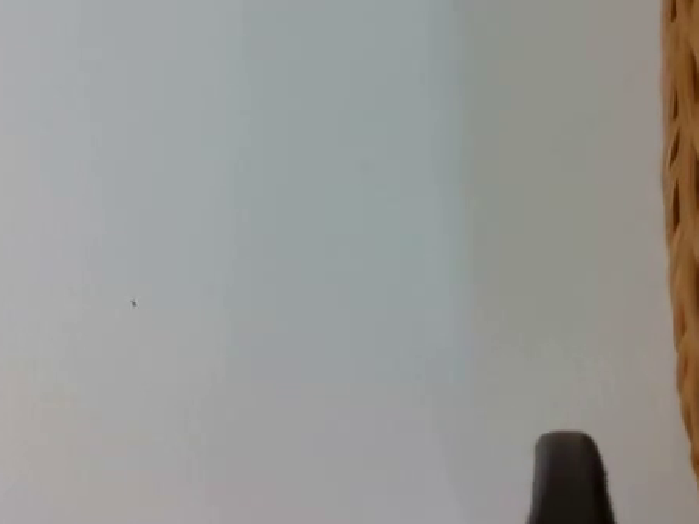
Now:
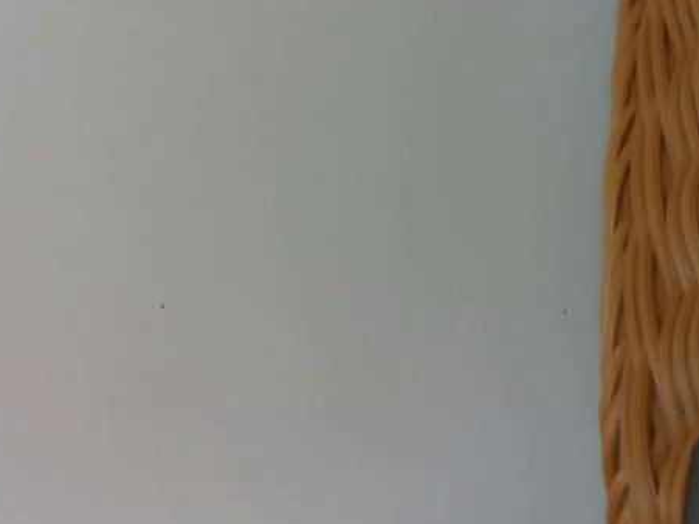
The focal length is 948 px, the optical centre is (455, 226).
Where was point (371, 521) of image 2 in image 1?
out of view
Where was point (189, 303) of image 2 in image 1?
[170, 290]
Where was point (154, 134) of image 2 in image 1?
[84, 80]
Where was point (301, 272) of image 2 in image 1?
[317, 221]
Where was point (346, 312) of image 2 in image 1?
[389, 263]
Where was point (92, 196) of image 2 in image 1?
[16, 178]
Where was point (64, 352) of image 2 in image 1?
[17, 382]
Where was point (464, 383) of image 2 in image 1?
[573, 328]
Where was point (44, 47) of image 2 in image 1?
out of view
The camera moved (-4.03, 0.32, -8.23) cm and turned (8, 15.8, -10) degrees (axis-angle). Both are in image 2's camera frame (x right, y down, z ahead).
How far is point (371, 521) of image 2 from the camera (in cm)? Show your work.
Match in image 1: out of view, so can't triangulate
Depth ≈ 26.2 cm
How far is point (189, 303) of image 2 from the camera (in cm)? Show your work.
Match in image 1: (170, 290)
Lens distortion: small
Corrected for the turn = (170, 290) rotated by (-8, -15.8, 10) degrees = (-178, 359)
Shift in x = -178 - 189 = -367 px
Pixels from centre = -178 - 455 = -633 px
Depth = (focal length · move right - pixels from centre · move ahead) / shift = (948 · (-4.03) - (-633) · (-8.23)) / (-367) = (-3820.44 - 5209.59) / (-367) = -9030.03 / (-367) = 24.6 cm
